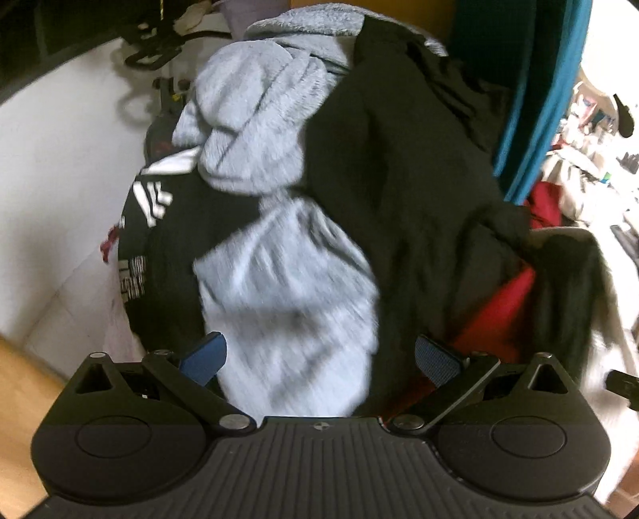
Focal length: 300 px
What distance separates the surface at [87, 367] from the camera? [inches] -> 2.7 in
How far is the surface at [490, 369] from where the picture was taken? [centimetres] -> 7.8 cm
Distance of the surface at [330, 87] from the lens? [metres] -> 0.253 m
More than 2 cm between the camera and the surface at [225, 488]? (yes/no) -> Yes
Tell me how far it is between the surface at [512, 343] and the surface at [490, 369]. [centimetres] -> 16.0 cm
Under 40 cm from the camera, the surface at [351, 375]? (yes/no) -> Yes
